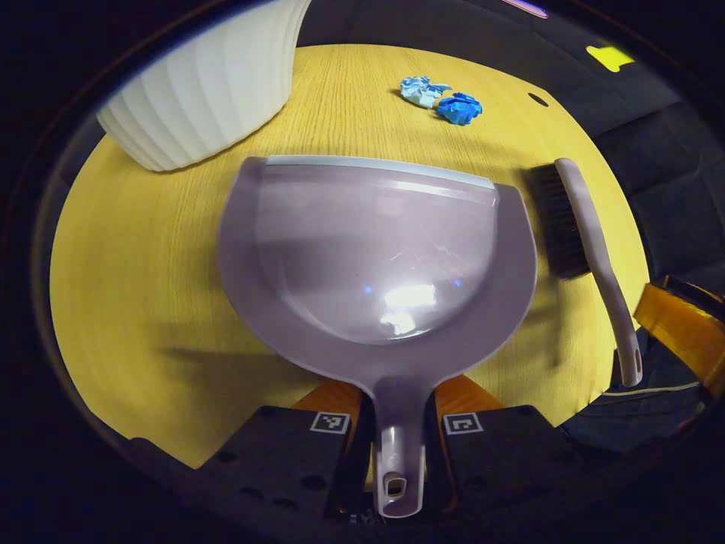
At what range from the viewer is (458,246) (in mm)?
164

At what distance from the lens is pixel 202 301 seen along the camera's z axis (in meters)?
0.16

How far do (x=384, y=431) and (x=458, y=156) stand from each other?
0.26m

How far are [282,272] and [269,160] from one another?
0.10 metres

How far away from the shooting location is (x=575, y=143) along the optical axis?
26.4cm

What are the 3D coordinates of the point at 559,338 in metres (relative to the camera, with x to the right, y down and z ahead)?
(0.205, 0.080, 0.183)

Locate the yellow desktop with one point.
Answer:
(139, 248)

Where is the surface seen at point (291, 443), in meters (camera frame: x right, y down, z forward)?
(-0.027, 0.064, 0.059)

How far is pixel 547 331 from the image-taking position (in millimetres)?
183

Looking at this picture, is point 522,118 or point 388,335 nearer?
point 388,335

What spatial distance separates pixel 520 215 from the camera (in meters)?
0.15

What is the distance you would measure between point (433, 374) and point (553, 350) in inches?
6.97

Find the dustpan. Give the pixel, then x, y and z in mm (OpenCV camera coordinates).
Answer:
[374,248], at (8, -18, 162)

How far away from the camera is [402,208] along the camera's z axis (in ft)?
0.54

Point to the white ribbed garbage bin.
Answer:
(195, 97)

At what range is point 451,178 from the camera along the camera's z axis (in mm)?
162

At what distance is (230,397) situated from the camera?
0.15 meters

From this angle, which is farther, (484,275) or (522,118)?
(522,118)

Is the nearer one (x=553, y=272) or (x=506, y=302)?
(x=506, y=302)
